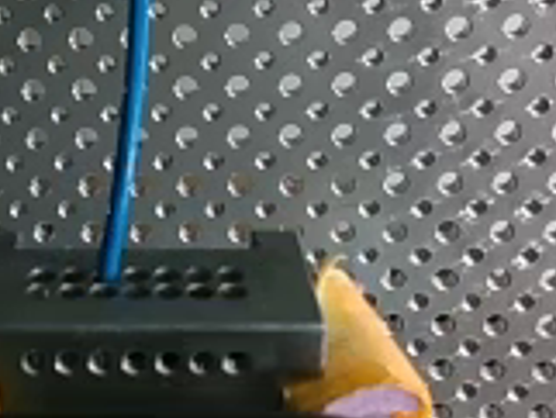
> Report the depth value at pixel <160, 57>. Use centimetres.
Around 39.8 cm.
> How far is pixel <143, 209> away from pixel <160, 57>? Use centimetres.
Around 6.2 cm.
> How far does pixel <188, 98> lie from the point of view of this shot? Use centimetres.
Around 40.0 cm.
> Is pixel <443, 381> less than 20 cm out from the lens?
No.
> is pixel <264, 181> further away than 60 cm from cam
No.
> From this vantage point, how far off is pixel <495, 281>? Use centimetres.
Around 43.4 cm.
